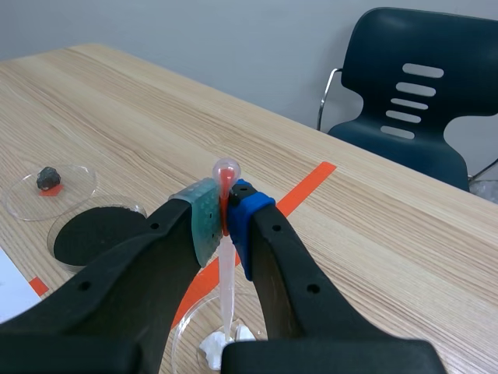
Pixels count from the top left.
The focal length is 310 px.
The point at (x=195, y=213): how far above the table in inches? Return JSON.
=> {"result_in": 6.4}
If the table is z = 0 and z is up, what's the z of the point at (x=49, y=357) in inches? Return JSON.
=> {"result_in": 7.5}
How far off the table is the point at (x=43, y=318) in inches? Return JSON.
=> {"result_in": 7.2}
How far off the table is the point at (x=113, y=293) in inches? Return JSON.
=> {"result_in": 7.0}
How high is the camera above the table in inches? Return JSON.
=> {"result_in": 9.4}
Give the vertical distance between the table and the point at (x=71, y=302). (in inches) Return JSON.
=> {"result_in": 7.1}
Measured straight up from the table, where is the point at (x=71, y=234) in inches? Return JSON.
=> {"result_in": 0.0}
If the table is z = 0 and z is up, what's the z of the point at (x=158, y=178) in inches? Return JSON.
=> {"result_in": 0.0}
